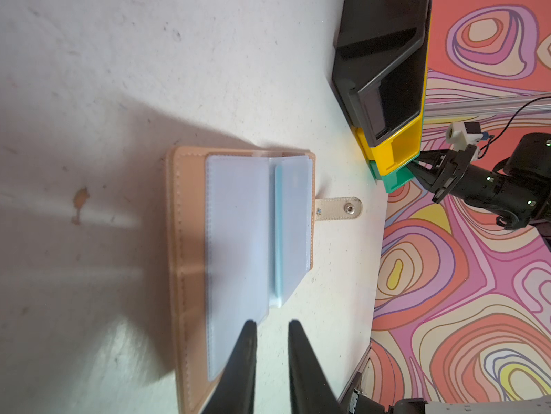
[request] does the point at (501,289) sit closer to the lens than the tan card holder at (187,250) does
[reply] No.
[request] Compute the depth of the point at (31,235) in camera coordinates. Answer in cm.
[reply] 6.1 cm.
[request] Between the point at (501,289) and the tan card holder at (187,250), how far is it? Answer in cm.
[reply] 84.8 cm.
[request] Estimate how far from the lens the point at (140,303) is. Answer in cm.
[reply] 9.0 cm.
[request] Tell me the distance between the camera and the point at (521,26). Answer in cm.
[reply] 49.9 cm.
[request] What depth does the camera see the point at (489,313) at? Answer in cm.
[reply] 62.2 cm.
